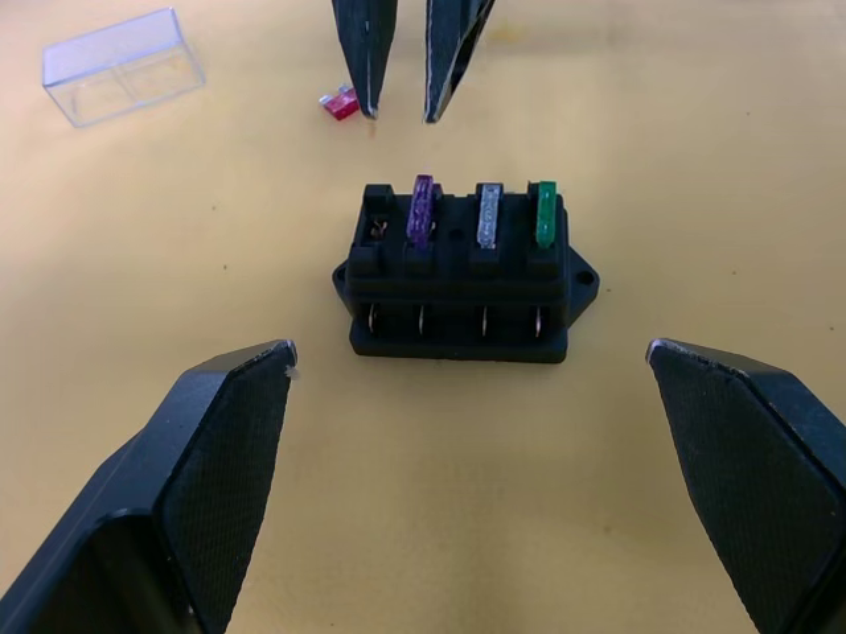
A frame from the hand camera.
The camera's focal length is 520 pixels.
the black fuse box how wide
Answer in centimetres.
4.7

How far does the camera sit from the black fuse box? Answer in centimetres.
13.6

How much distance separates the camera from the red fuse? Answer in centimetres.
21.2

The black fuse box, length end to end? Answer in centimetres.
7.7

